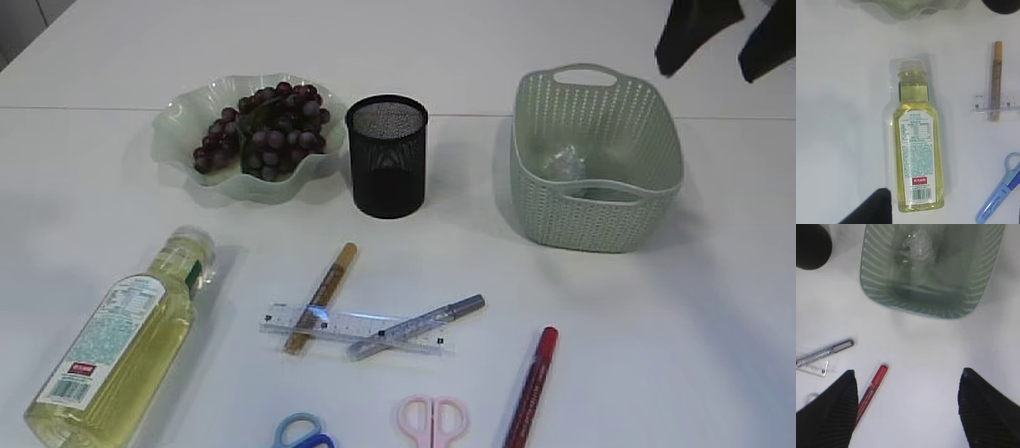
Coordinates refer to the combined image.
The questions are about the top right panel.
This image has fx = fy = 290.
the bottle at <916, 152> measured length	7.8 inches.
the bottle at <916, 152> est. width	2.3 inches.
